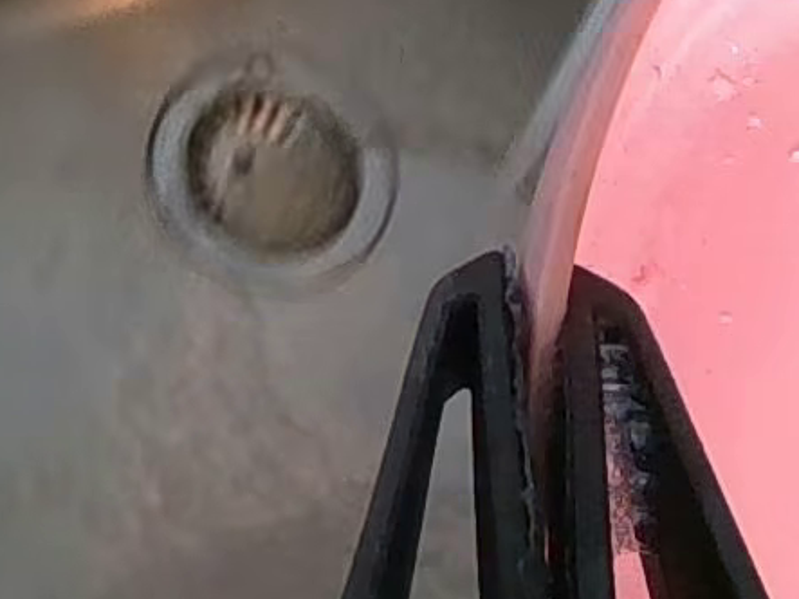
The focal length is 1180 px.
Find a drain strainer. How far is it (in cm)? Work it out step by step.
Location: (267, 166)
Edges: (165, 101), (369, 246)
Span in the image = sqrt((369 - 165)^2 + (246 - 101)^2) = 250 px
Real span ≈ 11.2 cm
Distance = focal length * real span / span in the image = 1180 * 11.2 / 250 = 52.9 cm
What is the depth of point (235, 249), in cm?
52.0
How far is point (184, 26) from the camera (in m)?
0.536
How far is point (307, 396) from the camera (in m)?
0.515
